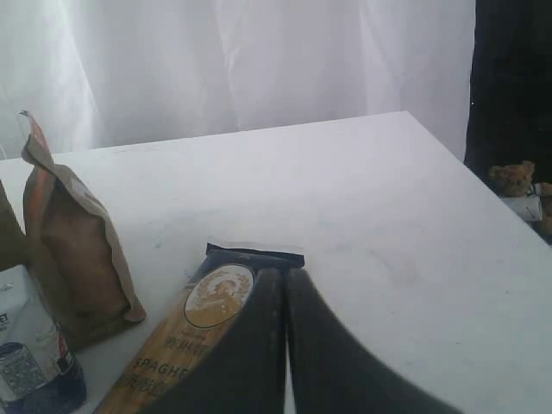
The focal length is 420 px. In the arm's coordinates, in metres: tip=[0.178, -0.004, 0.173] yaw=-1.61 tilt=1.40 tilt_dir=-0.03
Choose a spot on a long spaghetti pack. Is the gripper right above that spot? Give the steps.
Long spaghetti pack: pixel (216, 297)
Spot straight below the gripper: below the picture
Offset right in the picture ≈ -0.059 m
Offset up in the picture ≈ 0.168 m
Picture right, in the arm's axes = (cos(yaw), sin(yaw)) = (cos(-1.61), sin(-1.61)) = (-0.039, -0.999)
Picture up, in the arm's axes = (-sin(yaw), cos(yaw)) = (0.999, -0.039)
Move = offset right × picture right + offset up × picture up = -0.059 × (-0.039, -0.999) + 0.168 × (0.999, -0.039) = (0.170, 0.052) m
New position = tip + move = (0.178, -0.004) + (0.170, 0.052) = (0.348, 0.048) m
Distance to move = √(0.170² + 0.052²) = 0.178 m
Lined up (within 0.02 m)? 0.178 ≥ 0.02, so no
